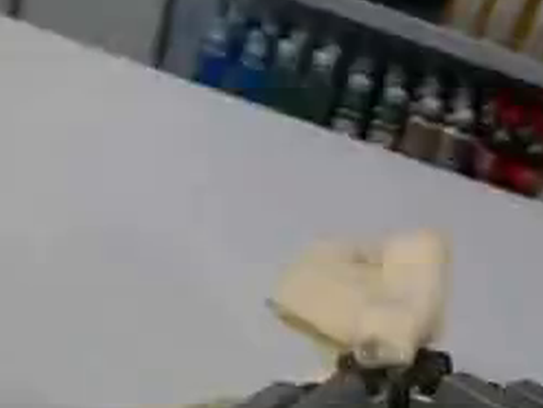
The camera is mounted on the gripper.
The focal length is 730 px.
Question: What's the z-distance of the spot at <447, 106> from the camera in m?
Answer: 1.43m

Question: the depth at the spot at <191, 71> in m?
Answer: 1.46m

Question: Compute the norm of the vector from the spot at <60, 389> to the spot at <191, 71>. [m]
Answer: 1.18m

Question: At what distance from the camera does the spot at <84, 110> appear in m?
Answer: 0.55m

